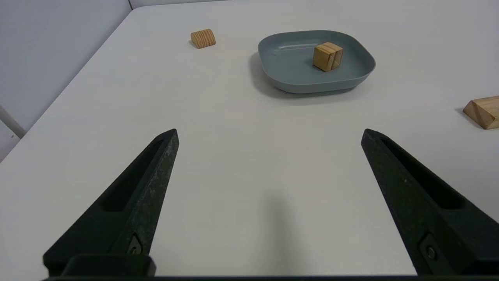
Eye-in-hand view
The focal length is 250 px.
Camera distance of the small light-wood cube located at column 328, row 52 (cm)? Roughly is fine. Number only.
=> 31
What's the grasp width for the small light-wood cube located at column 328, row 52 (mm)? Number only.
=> 35
